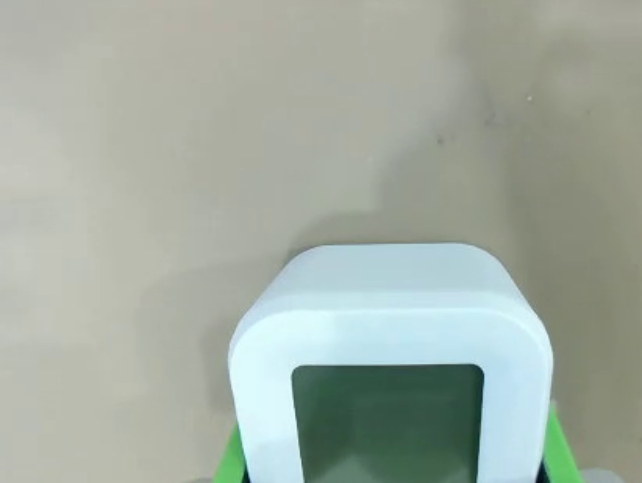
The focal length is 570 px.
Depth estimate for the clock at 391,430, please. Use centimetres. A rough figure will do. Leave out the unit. 11
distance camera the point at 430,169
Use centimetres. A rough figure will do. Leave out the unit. 14
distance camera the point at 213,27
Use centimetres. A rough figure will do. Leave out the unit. 14
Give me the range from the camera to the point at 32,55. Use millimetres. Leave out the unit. 154
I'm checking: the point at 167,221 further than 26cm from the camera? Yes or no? No
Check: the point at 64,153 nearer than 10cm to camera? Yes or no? No
